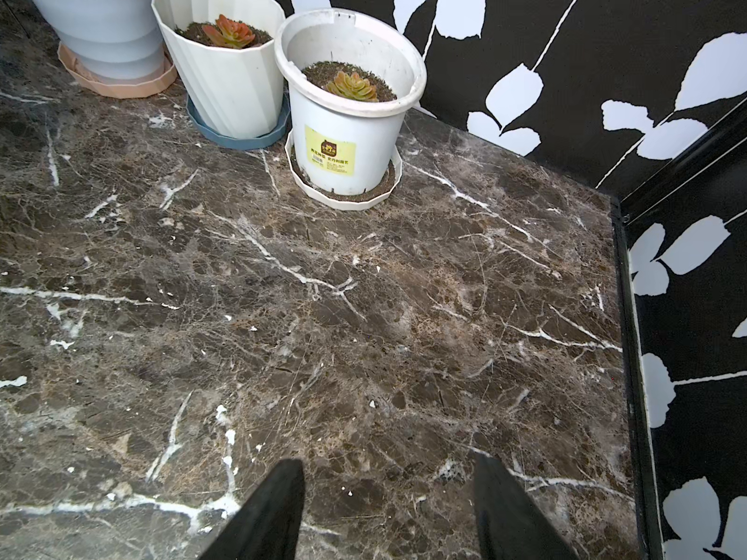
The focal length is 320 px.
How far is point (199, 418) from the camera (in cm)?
29.7
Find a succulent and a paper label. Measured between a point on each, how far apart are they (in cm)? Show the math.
Succulent: pixel (353, 87), depth ≈ 36.8 cm
Paper label: pixel (330, 153), depth ≈ 37.8 cm
Offset in the image plane ≈ 7.4 cm
Depth offset = 37.8 - 36.8 = 1.0 cm
Distance = sqrt(offset in the image plane^2 + depth offset^2) = sqrt(7.4^2 + 1.0^2) = 7.5 cm
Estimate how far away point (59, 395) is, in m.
0.279
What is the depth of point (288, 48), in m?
0.350
